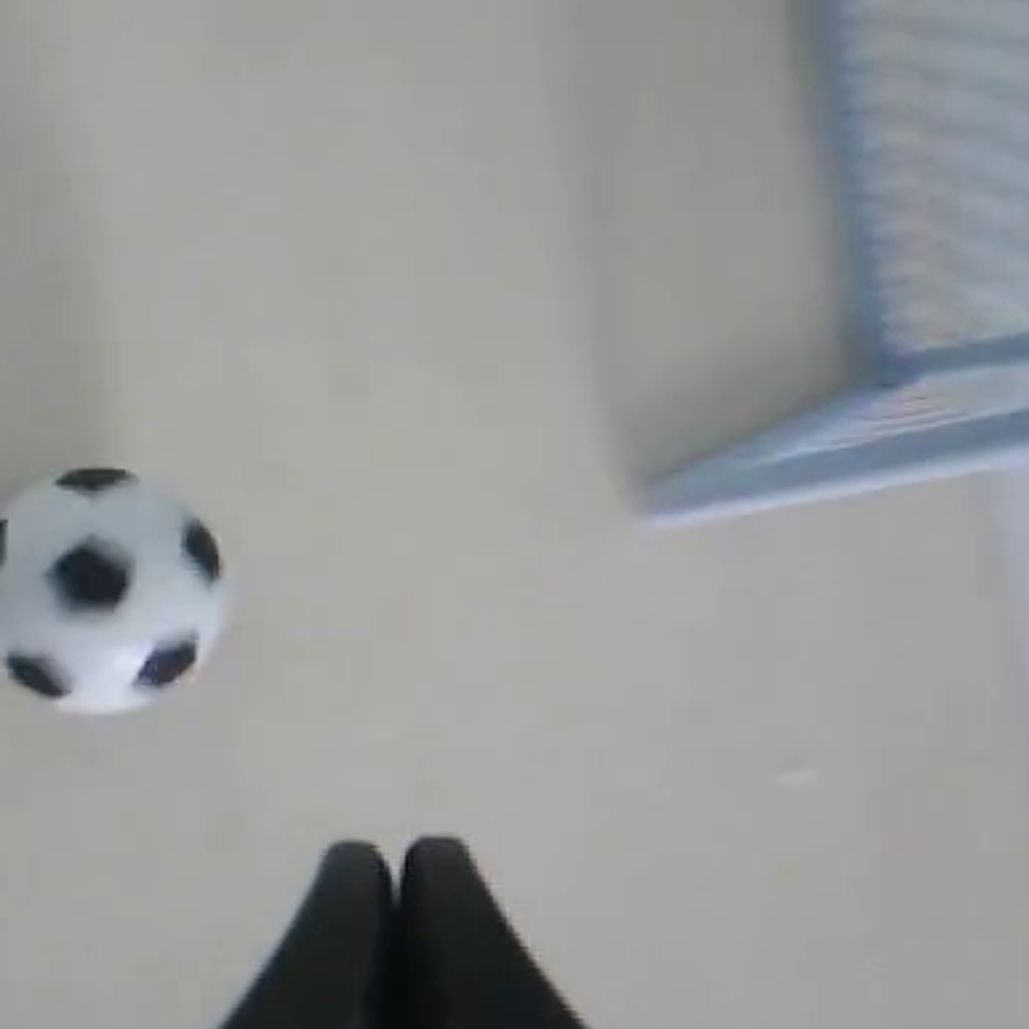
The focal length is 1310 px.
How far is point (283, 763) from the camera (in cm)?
21.2
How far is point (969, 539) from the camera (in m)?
0.314
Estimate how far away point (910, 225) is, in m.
0.300
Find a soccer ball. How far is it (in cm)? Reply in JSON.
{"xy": [97, 579], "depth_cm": 19.1}
